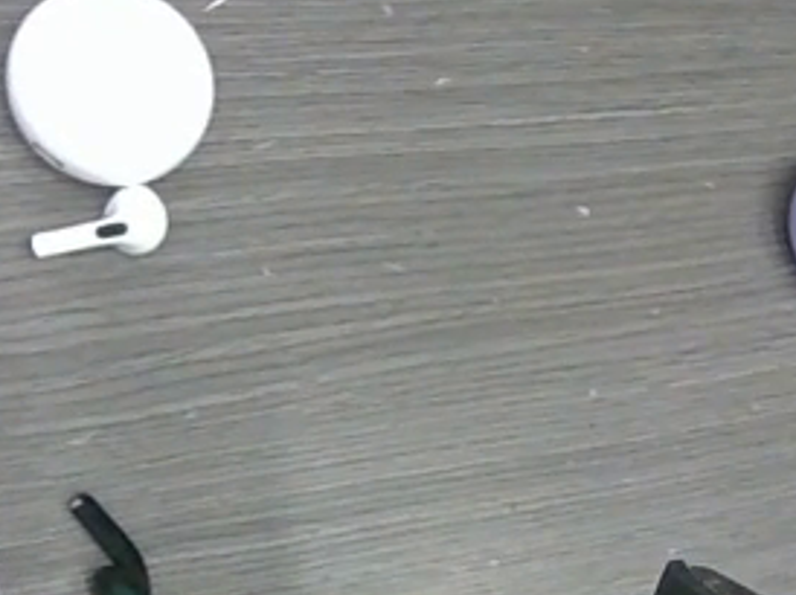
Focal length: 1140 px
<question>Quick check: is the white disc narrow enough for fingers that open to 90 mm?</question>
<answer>yes</answer>
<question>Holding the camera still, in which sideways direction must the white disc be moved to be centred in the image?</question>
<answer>right</answer>
